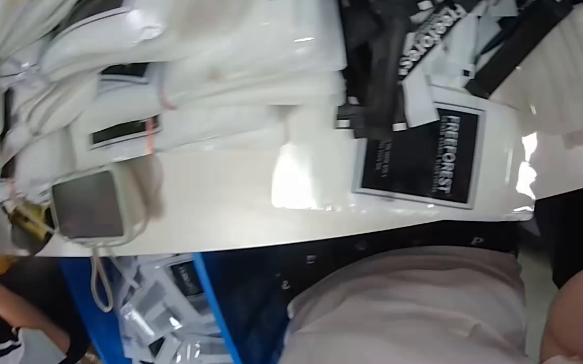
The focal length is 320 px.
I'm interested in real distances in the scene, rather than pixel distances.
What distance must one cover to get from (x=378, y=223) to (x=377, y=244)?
0.13 metres

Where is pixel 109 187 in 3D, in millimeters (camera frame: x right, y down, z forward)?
(-183, 7, 286)

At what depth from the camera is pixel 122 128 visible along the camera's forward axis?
0.28 m

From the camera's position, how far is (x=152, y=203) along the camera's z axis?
333 mm

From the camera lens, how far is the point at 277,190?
300mm

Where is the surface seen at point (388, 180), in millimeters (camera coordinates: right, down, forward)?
(82, -1, 265)

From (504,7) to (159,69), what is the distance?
28.5 cm

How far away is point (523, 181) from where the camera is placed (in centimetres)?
23.0

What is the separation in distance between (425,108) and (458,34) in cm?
6.9

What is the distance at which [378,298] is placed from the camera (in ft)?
1.03

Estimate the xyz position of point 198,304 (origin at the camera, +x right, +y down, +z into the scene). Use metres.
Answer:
(-0.189, 0.242, 0.589)

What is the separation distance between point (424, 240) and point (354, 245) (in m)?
0.09

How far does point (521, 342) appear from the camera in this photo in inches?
10.52

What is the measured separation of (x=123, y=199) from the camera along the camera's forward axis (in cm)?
29.7

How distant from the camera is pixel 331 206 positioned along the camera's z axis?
0.939ft

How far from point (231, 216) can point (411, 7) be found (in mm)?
248

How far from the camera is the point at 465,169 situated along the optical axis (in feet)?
0.78
